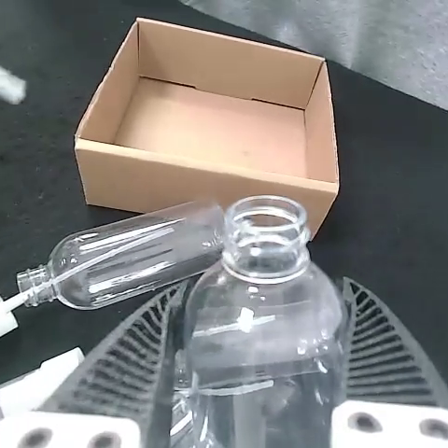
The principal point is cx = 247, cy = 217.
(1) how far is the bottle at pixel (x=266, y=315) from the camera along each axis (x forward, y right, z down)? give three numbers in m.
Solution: (0.105, 0.005, 0.024)
